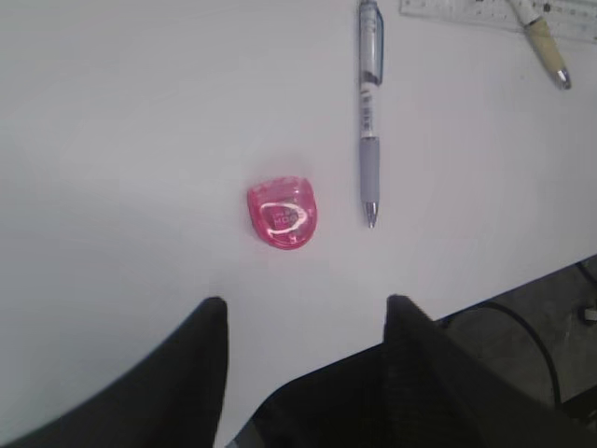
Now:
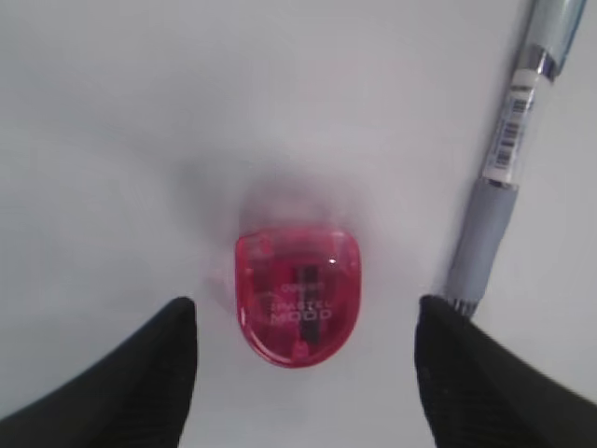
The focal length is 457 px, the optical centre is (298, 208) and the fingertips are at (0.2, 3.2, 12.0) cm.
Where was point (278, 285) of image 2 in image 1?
[273, 207]
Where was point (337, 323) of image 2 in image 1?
[307, 222]
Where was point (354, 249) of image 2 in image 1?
[308, 184]
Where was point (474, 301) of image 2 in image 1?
[375, 201]
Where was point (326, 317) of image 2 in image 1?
[301, 220]
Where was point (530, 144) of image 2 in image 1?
[378, 117]
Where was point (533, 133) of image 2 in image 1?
[377, 111]
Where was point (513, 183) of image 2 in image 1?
[375, 136]
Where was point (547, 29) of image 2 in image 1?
[368, 63]
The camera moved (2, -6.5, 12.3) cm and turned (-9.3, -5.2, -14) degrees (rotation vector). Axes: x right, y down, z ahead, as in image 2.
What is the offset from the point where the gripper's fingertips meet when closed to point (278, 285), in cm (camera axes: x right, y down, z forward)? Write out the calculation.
Same point in image 1: (273, 207)
Lens distortion: small
Corrected for the turn = (273, 207) rotated by (9.3, 5.2, 14) degrees = (324, 132)
Disparity in y = 132 - 285 = -153 px
Pixels from centre = 132 - 208 = -76 px
Depth = (focal length * move down - pixels from centre * move ahead) / disparity = (457 * (-6.5) - (-76) * 12.3) / (-153) = (-2970.5 - (-934.8)) / (-153) = -2035.7 / (-153) = 13.3 cm
Right of the camera = (x - centre x) * depth / focal length = (278 - 298) * 13.3 / 457 = -0.6 cm
Down from the camera = (y - centre y) * depth / focal length = (285 - 208) * 13.3 / 457 = 2.2 cm
From the fingertips = (right, down, depth) - fingertips = (-0.6, 2.2, 13.3) - (0.2, 3.2, 12.0) = (-0.8, -1.0, 1.3) cm
Is that point where the fingertips would close? no
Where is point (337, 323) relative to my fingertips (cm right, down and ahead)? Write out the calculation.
Same point in image 1: (307, 222)
Lens distortion: small
Corrected for the turn = (307, 222) rotated by (9.3, 5.2, 14) degrees = (354, 155)
Disparity in y = 155 - 323 = -168 px
Pixels from centre = 155 - 208 = -53 px
Depth = (focal length * move down - pixels from centre * move ahead) / disparity = (457 * (-6.5) - (-53) * 12.3) / (-168) = (-2970.5 - (-651.9)) / (-168) = -2318.6 / (-168) = 13.8 cm
Right of the camera = (x - centre x) * depth / focal length = (337 - 298) * 13.8 / 457 = 1.2 cm
Down from the camera = (y - centre y) * depth / focal length = (323 - 208) * 13.8 / 457 = 3.5 cm
From the fingertips = (right, down, depth) - fingertips = (1.2, 3.5, 13.8) - (0.2, 3.2, 12.0) = (1.0, 0.3, 1.8) cm
Is that point where the fingertips would close? no
